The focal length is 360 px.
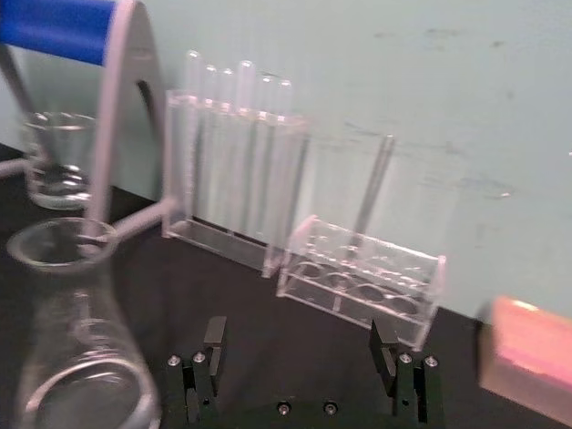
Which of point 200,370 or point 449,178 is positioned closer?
point 200,370

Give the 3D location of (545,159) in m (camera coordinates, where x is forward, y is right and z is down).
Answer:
(0.332, 0.241, -0.051)

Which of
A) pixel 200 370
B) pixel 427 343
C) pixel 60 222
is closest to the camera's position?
pixel 200 370

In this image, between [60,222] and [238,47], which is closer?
[60,222]

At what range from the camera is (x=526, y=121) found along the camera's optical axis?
0.328 metres

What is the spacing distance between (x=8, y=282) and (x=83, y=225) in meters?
0.234

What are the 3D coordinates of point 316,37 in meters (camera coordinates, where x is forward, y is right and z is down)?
(0.380, 0.032, -0.188)

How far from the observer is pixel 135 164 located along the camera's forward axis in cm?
55.5

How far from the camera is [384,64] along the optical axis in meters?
0.361

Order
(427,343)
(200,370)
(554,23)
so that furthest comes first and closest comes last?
(427,343)
(554,23)
(200,370)

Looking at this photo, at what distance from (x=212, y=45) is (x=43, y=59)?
32.8 cm

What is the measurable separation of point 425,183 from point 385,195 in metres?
0.045

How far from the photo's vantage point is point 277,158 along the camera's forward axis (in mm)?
440

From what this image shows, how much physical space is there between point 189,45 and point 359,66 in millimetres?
219

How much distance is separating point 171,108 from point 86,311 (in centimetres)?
28.0

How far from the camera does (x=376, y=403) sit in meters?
0.299

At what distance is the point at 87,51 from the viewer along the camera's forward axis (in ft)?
1.270

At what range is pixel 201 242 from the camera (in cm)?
46.2

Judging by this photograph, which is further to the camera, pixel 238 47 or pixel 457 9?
pixel 238 47

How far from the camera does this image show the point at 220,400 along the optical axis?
28.0 cm

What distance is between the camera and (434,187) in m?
0.381

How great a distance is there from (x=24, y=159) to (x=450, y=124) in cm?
65.4

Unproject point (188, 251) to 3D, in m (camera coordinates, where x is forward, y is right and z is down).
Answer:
(0.444, -0.122, 0.046)
